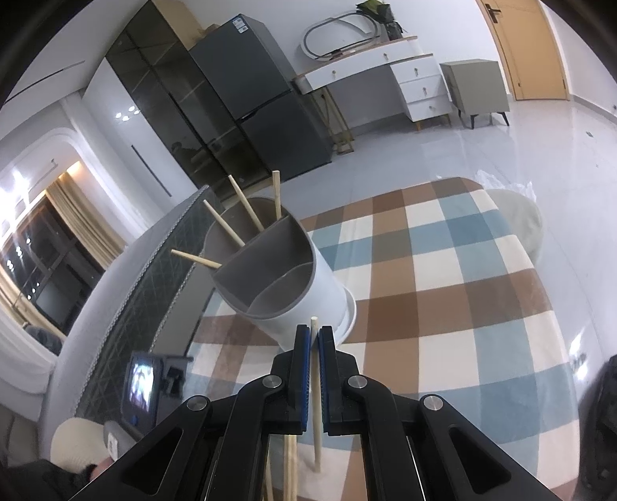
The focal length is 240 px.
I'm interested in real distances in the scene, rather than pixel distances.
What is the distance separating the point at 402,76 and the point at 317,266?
5.637 feet

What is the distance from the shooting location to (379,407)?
6.2 centimetres

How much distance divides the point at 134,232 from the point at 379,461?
11.021 ft

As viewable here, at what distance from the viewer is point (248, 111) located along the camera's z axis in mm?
1549

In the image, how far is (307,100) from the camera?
1.63 meters

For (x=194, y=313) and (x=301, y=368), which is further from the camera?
(x=194, y=313)

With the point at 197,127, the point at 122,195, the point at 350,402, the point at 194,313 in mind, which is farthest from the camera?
the point at 122,195

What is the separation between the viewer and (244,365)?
0.33 metres

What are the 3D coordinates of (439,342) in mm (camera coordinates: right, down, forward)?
(139, 96, 218)

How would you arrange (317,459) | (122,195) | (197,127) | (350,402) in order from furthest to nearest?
(122,195) → (197,127) → (317,459) → (350,402)

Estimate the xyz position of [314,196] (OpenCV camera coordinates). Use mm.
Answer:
(37, -330, 1480)

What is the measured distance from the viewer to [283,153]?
5.833ft

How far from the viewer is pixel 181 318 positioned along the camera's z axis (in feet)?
2.72

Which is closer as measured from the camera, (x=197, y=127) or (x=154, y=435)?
(x=154, y=435)

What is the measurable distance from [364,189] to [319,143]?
0.67 metres

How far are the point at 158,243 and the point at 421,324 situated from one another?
985 mm

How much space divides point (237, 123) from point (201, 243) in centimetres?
110.2

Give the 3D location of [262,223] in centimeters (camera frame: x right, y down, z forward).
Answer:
(-5.3, -3.1, 27.7)

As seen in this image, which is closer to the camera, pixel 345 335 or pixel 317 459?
pixel 317 459

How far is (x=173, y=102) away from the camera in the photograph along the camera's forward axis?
159.8 cm

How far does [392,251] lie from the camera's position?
0.35 meters

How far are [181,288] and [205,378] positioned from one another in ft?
2.11

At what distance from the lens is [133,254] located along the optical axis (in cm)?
115.2
